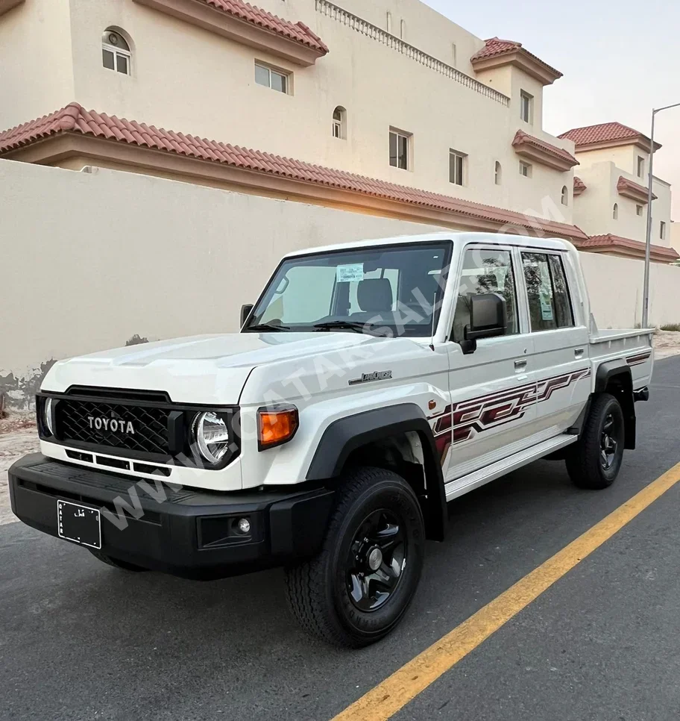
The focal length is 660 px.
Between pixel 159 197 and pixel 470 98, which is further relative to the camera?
pixel 470 98

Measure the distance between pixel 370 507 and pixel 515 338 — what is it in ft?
5.70

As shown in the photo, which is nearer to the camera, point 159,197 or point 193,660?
point 193,660

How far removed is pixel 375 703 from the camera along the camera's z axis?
2.54 meters

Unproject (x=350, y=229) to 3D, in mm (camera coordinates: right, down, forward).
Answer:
(199, -2583, 12945)

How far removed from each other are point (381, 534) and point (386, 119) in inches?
680

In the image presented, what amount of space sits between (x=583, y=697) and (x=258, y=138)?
552 inches

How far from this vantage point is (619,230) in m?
33.7

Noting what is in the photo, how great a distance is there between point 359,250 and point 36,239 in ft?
18.7

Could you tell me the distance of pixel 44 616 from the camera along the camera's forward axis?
3299 millimetres

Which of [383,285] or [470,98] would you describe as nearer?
[383,285]

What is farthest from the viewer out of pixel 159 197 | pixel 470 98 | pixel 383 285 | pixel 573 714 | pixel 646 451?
pixel 470 98

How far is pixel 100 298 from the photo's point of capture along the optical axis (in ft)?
29.2

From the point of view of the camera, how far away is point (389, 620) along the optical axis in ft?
9.87

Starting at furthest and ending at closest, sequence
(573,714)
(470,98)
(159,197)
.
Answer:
1. (470,98)
2. (159,197)
3. (573,714)

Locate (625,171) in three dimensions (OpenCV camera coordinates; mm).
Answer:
(15097, -10005, 34719)

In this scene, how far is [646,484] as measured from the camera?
5.38 metres

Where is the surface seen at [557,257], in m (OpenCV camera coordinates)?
(1.61, -0.76, 4.87)

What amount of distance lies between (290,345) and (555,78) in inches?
1066

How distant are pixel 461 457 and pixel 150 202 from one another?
7.21 meters

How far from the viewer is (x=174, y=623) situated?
318 cm

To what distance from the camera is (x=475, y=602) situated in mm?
3354

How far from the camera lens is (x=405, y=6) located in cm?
2102
